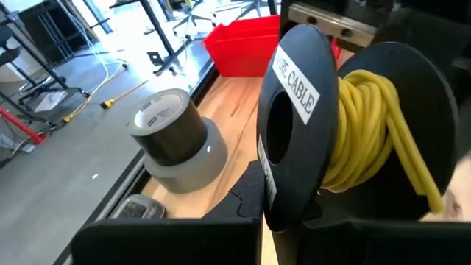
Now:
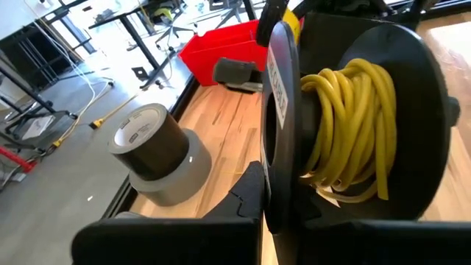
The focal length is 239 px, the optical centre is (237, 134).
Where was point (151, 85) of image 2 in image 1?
[164, 71]
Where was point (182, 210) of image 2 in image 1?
[195, 198]
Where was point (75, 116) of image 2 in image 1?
[87, 94]
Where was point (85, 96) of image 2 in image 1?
[99, 76]
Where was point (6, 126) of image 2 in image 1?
[20, 97]
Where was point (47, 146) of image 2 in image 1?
[57, 121]
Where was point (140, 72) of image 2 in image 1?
[154, 57]
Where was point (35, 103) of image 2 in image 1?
[49, 77]
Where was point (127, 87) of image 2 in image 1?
[140, 70]
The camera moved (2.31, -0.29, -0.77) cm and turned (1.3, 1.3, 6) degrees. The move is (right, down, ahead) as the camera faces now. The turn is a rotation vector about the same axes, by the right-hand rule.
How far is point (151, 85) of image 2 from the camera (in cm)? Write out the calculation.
In image 1: (164, 71)
Lens distortion: small
With the camera's turn undone = (164, 71) rotated by (-1.3, -1.3, -6) degrees = (153, 85)
Shift in x = 153 - 151 = 2 px, too small to triangulate
Depth ≈ 284.0 cm
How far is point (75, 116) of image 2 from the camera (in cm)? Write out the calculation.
In image 1: (87, 94)
Lens distortion: small
With the camera's turn undone = (87, 94) rotated by (-1.3, -1.3, -6) degrees = (77, 115)
Shift in x = 77 - 75 = 2 px, too small to triangulate
Depth ≈ 287.5 cm
